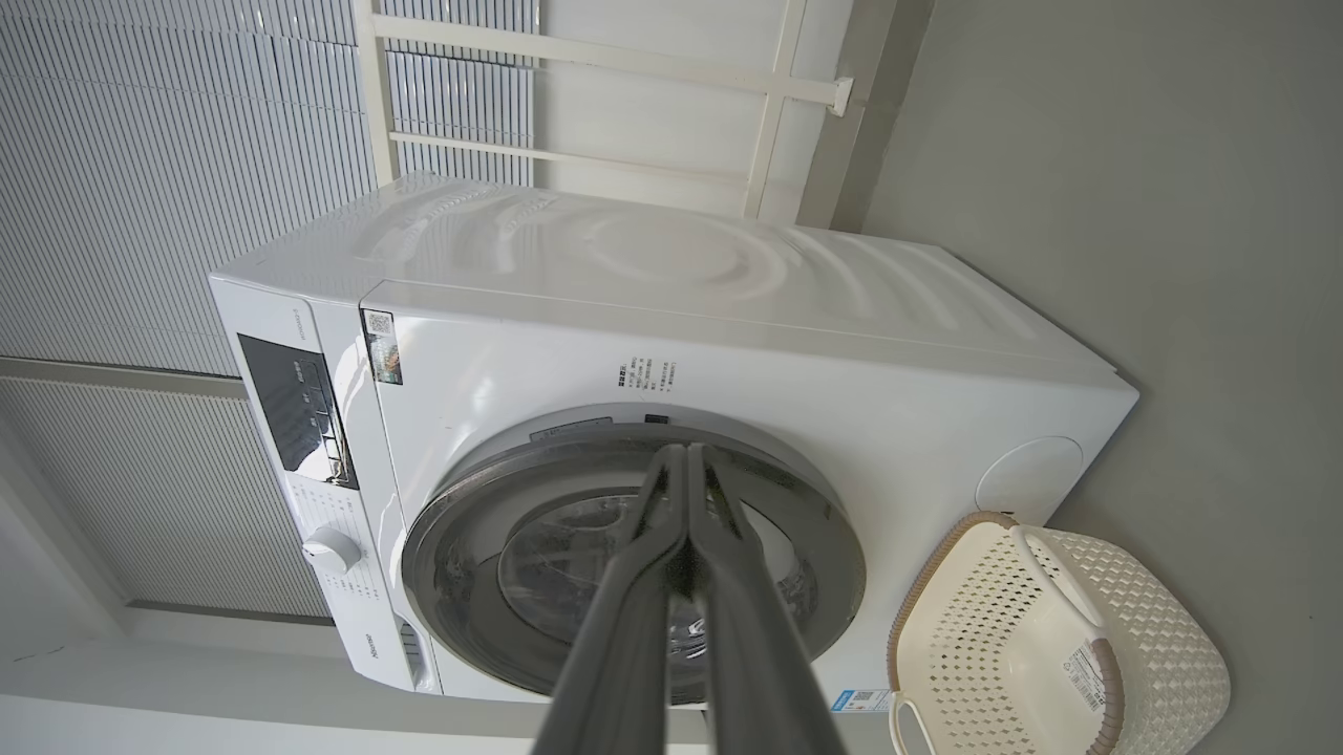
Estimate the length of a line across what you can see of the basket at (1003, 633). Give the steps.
Real size: about 30.0 cm
Endpoints: (891, 633), (1205, 633)
Size in the image = 1205 - 891 = 314 px
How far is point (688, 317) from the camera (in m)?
0.462
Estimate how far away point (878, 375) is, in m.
0.445
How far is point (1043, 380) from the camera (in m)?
0.458
